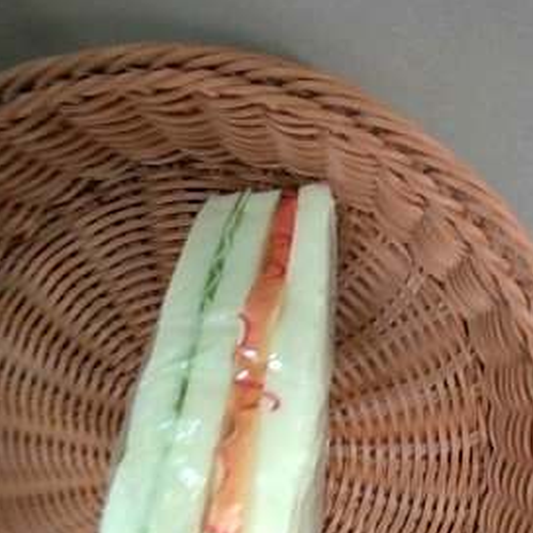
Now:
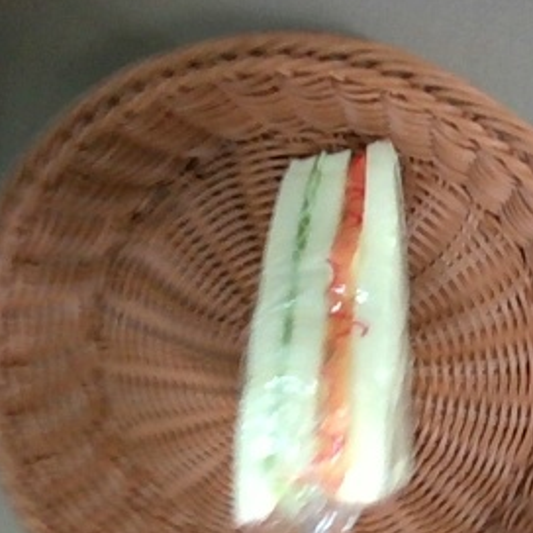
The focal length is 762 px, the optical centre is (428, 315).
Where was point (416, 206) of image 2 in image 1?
[350, 262]
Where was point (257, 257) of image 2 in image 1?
[158, 303]
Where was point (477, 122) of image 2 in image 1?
[428, 175]
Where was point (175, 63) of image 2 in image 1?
[76, 65]
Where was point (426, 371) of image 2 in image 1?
[344, 450]
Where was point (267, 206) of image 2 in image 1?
[176, 244]
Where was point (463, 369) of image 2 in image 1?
[387, 452]
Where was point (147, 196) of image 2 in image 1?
[32, 217]
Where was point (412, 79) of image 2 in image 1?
[358, 117]
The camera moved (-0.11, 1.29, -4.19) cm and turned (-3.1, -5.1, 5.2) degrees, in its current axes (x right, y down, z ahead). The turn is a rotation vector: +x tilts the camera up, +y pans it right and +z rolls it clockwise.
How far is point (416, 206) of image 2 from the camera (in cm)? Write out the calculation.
Same point in image 1: (350, 262)
Lens distortion: small
Corrected for the turn = (350, 262) rotated by (3.1, 5.1, -5.2) degrees = (411, 225)
Shift in y = 225 - 206 = 19 px
Pixels from centre = 225 - 315 = -90 px
Depth = (focal length * move down - pixels from centre * move ahead) / shift = (762 * 1.29 - (-90) * (-4.19)) / 19 = (982.98 - 377.1) / 19 = 605.88 / 19 = 31.9 cm
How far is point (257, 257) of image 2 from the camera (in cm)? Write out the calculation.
Same point in image 1: (158, 303)
Lens distortion: small
Corrected for the turn = (158, 303) rotated by (3.1, 5.1, -5.2) degrees = (230, 283)
Shift in x = 230 - 257 = -27 px
Pixels from centre = 230 - 428 = -198 px
Depth = (focal length * move right - pixels from centre * move ahead) / shift = (762 * (-0.11) - (-198) * (-4.19)) / (-27) = (-83.82 - 829.62) / (-27) = -913.44 / (-27) = 33.8 cm
